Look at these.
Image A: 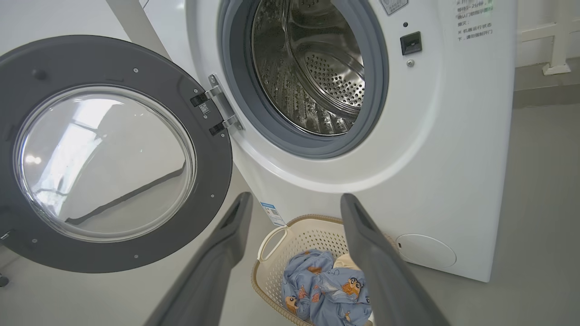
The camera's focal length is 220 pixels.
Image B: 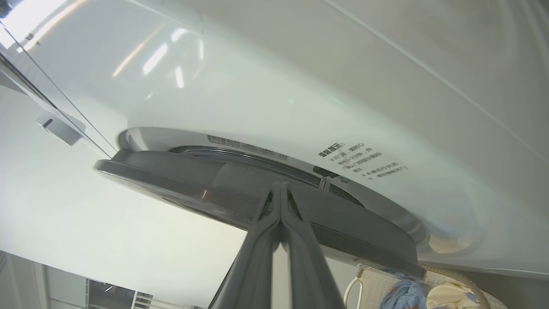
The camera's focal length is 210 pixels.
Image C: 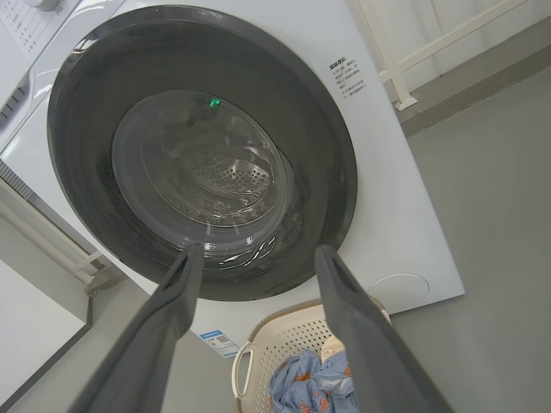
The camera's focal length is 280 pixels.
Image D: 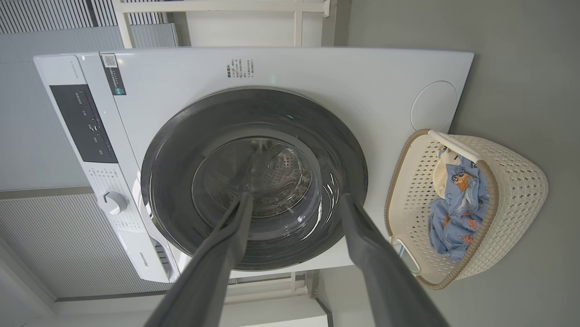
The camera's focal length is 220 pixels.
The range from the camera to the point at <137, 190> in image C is 49.1 cm.
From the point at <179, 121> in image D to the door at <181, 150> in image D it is 6.0 cm.
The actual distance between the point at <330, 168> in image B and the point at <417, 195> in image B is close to 6.8 cm.
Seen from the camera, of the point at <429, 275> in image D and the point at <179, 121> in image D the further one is the point at <429, 275> in image D.
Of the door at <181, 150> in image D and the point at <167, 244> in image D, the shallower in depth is the door at <181, 150> in image D.
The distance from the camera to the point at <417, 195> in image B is 15.6 cm.
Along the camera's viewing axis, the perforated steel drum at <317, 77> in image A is 64.4 cm out.
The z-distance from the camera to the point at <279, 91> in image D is 37.0 cm.
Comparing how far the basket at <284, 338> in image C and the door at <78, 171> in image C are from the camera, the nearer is the door.
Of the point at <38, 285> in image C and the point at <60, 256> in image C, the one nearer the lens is the point at <38, 285> in image C.
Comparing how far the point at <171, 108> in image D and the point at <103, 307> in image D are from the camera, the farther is the point at <103, 307> in image D.
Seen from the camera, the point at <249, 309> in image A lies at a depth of 56.6 cm.
